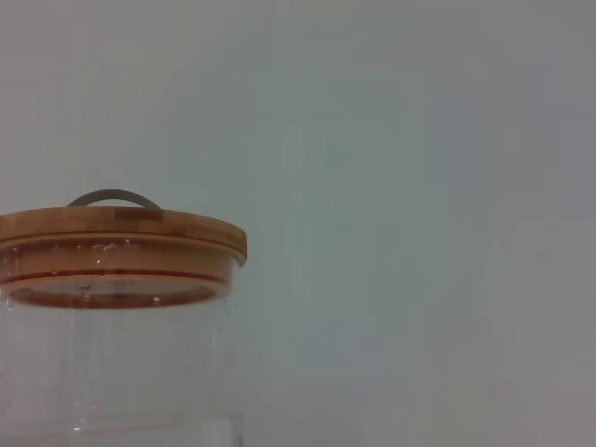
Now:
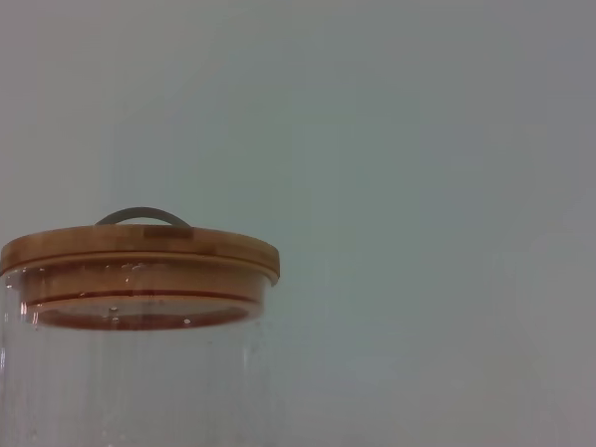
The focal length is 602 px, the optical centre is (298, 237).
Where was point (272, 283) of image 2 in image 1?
[240, 264]
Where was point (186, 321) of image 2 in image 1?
[156, 298]
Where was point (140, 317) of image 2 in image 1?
[111, 296]
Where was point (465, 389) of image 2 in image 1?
[424, 366]
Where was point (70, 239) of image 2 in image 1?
[43, 220]
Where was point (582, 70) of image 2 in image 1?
[540, 63]
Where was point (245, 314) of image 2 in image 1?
[213, 293]
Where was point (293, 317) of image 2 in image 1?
[261, 297]
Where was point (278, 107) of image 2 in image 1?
[248, 93]
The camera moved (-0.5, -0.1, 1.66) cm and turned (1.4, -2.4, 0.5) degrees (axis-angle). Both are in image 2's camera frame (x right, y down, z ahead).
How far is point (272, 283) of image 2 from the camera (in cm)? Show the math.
In image 1: (240, 264)
Lens distortion: small
Without the rotation = (240, 264) rotated by (-1.4, 2.4, -0.5) degrees = (266, 279)
Disparity in x = 266 - 272 = -6 px, too small to triangulate
Depth by eye ≈ 35.0 cm
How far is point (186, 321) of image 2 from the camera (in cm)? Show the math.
In image 1: (156, 298)
Lens distortion: small
Without the rotation = (156, 298) rotated by (-1.4, 2.4, -0.5) degrees = (183, 313)
Disparity in y = 313 - 321 = -8 px, too small to triangulate
Depth by eye ≈ 36.6 cm
